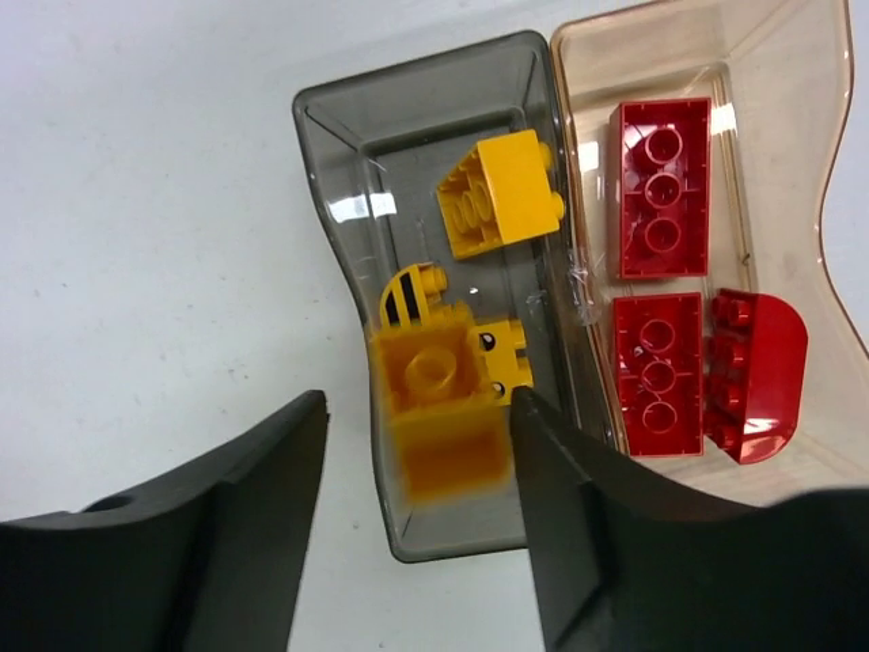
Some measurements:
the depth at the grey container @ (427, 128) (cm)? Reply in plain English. It's roughly 22.4cm from the lens.
